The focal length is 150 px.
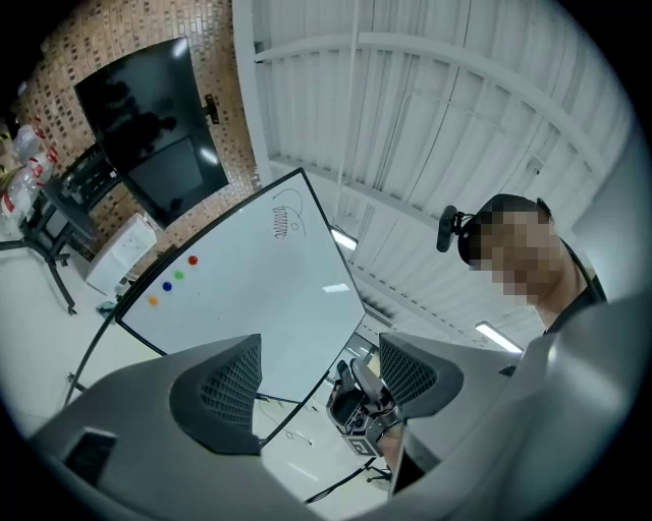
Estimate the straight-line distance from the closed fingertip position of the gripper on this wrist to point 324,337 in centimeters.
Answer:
92.4

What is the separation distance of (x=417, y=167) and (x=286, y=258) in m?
1.517

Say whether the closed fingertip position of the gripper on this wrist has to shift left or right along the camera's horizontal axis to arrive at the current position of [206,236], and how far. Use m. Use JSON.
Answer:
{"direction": "left", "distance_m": 0.379}

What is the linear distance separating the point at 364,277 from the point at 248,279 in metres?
2.743

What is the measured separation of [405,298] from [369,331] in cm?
331.9

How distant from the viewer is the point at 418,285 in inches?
92.20

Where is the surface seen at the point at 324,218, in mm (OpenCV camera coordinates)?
(2, -194, 764)

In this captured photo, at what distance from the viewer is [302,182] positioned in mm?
640

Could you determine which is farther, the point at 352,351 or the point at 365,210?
the point at 352,351

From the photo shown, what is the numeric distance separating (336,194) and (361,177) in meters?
0.366

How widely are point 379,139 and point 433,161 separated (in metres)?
0.563

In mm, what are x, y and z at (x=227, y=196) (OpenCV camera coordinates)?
(-1367, -848, 1897)

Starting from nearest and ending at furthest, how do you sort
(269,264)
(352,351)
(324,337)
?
(269,264) → (324,337) → (352,351)

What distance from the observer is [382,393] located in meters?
0.202

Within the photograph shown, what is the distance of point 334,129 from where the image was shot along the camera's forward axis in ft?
4.740

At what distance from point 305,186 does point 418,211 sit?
1446 mm

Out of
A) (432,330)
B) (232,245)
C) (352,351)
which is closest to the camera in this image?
(232,245)

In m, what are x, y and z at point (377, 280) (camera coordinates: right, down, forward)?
(1.076, 0.483, 2.977)

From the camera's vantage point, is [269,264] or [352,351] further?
[352,351]

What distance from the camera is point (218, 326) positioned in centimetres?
46.5

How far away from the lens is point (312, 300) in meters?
0.785

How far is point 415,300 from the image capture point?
2.661m

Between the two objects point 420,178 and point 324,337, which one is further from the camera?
point 420,178

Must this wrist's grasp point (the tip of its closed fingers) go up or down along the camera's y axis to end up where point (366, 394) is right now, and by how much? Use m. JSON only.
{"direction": "down", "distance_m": 0.179}

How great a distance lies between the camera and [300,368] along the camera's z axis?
0.794 meters

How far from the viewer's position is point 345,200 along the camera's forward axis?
2.125m

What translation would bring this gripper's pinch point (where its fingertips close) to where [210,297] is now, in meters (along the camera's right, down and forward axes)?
(-0.391, 0.086, 0.330)
